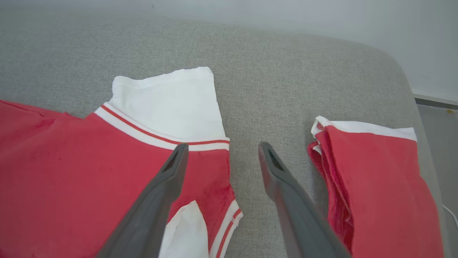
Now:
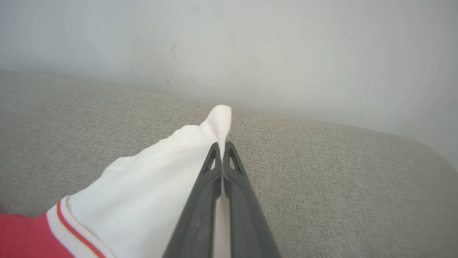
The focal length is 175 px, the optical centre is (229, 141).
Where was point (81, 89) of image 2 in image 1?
[77, 15]
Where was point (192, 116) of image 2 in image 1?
[180, 31]
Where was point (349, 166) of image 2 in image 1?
[304, 64]
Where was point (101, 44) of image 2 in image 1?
out of view
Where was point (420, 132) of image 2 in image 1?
[390, 47]
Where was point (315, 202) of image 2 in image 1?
[274, 87]
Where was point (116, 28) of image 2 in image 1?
out of view
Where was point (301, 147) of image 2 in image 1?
[269, 51]
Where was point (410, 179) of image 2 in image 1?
[352, 73]
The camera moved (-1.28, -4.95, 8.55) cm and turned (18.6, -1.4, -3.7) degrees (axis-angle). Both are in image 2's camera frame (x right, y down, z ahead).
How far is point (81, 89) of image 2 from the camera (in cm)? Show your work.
In image 1: (77, 15)
Lens distortion: too large to triangulate
Estimated depth ≈ 26.4 cm
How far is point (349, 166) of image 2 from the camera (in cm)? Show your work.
In image 1: (304, 64)
Lens distortion: small
Without the rotation = (304, 64) rotated by (-18.6, 1.4, 3.7) degrees = (306, 129)
Parallax in x = 306 − 349 = -43 px
Pixels from centre = 306 − 229 = 77 px
Depth = (focal length × move right − pixels from centre × move ahead) ÷ parallax = (175 × (-1.28) − 77 × 8.55) ÷ (-43) = (-224 − 658.35) ÷ (-43) = -882.35 ÷ (-43) = 20.5 cm
